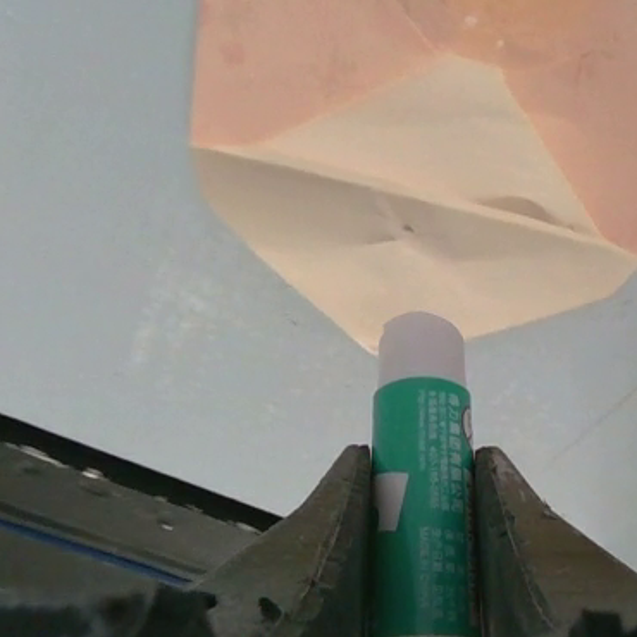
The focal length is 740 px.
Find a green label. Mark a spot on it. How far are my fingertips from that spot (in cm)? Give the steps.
Where the fingertips would meet: at (423, 457), depth: about 14.9 cm
Green label: at (422, 599), depth: about 12.0 cm
Ahead = object depth - fingertip depth = 12.0 - 14.9 = -2.9 cm
Right of the fingertips: about 0.0 cm
Down from the fingertips: about 2.0 cm
Straight-line distance = sqrt(ahead^2 + right^2 + down^2) = sqrt((-2.9)^2 + 0.0^2 + 2.0^2) = 3.5 cm
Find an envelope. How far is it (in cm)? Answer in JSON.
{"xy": [463, 105], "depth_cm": 22.9}
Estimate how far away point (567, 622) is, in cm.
6.3
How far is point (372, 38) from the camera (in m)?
0.216
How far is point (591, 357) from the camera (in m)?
0.295
